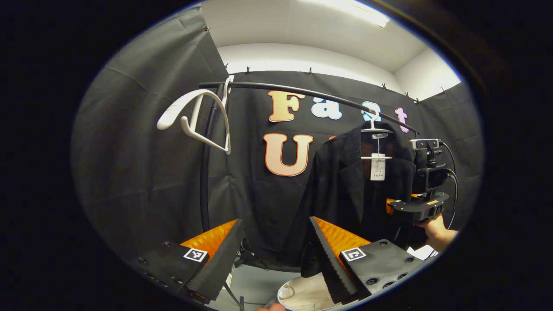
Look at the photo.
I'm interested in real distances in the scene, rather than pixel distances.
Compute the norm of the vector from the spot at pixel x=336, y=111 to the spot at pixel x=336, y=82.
34.9 cm

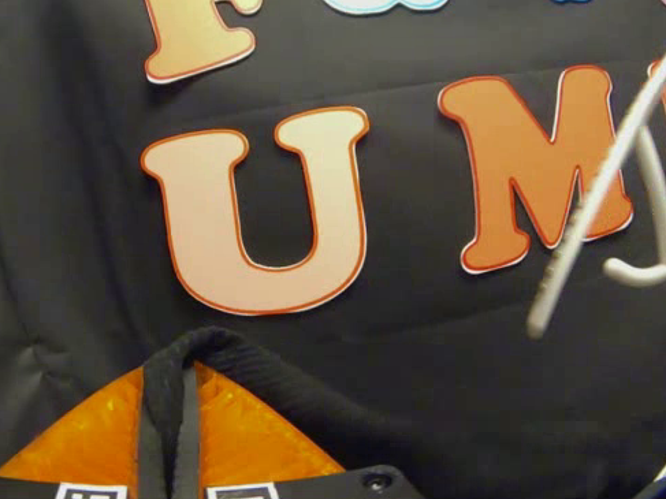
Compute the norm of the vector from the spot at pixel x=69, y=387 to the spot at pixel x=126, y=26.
72.2 cm

